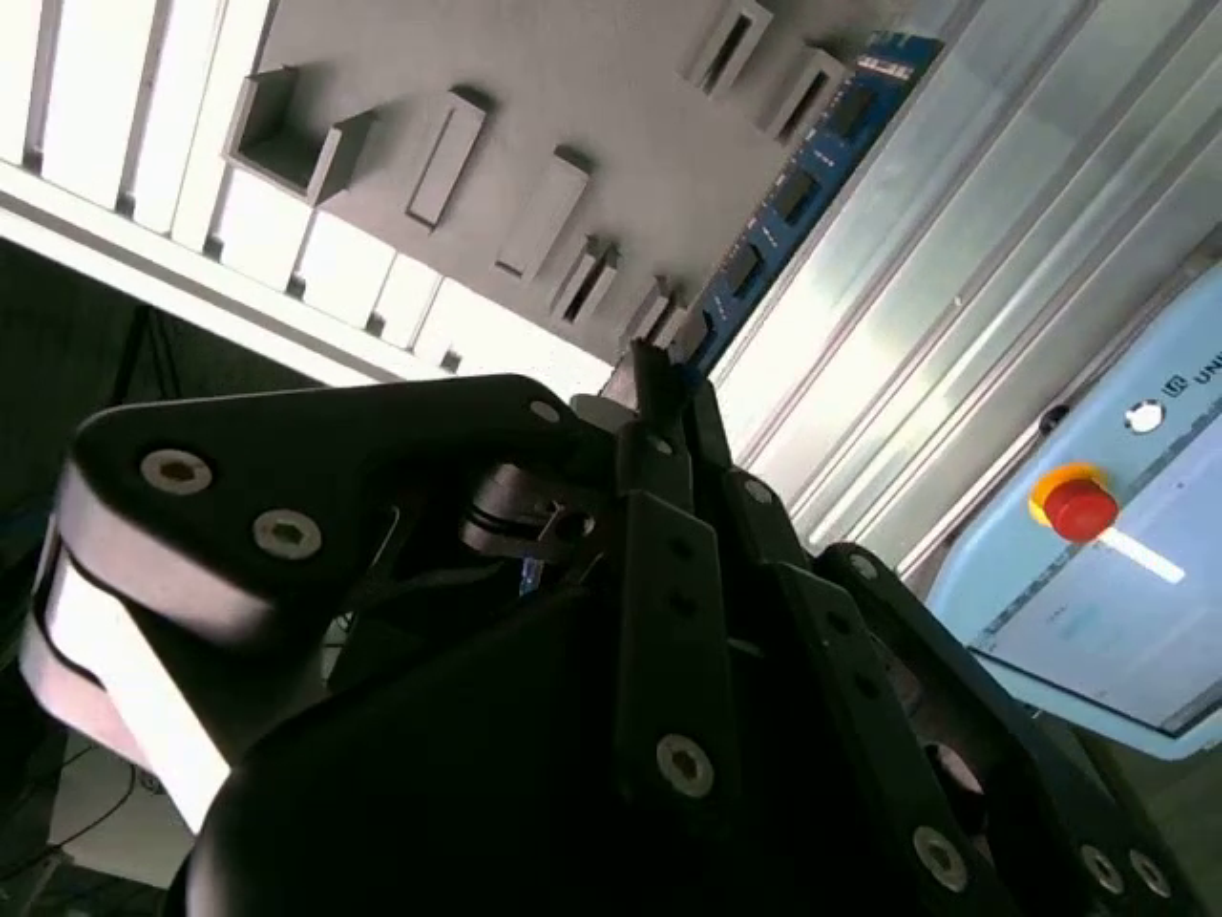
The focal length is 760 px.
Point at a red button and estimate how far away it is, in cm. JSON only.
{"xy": [1079, 511], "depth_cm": 35.1}
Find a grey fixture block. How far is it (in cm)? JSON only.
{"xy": [308, 167], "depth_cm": 30.9}
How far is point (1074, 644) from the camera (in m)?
0.420
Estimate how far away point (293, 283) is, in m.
0.358
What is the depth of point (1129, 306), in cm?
35.2
